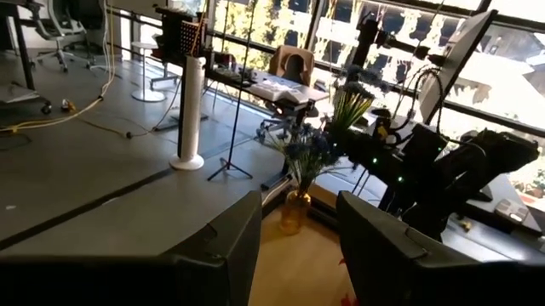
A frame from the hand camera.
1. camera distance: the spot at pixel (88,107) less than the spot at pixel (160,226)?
No
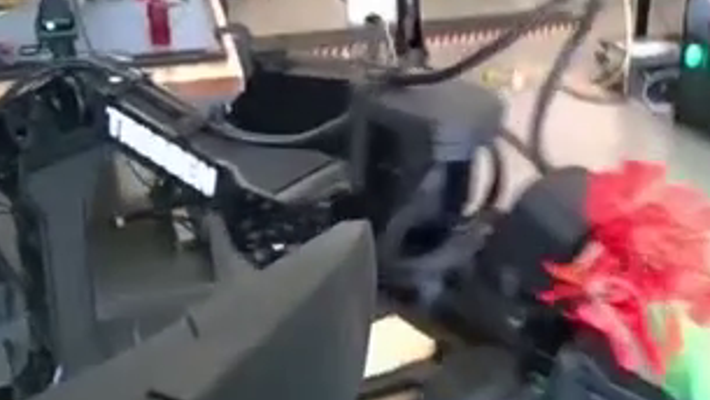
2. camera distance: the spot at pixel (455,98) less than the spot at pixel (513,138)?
Yes
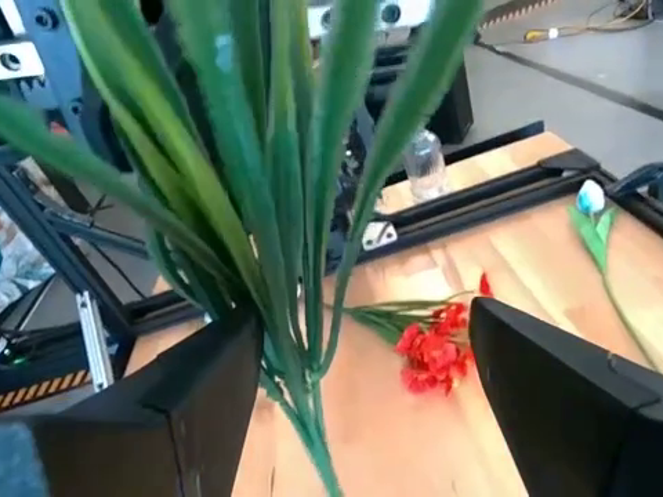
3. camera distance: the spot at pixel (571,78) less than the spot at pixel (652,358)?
No
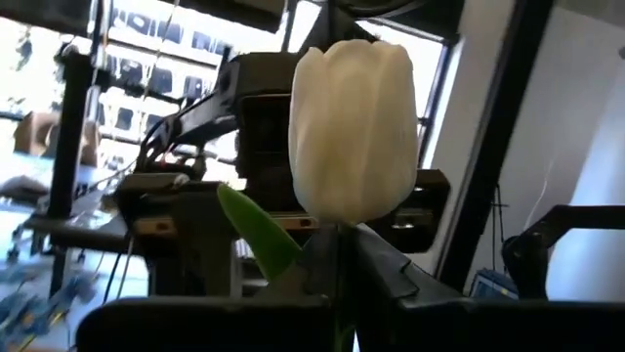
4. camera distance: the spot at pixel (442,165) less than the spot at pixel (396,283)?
No
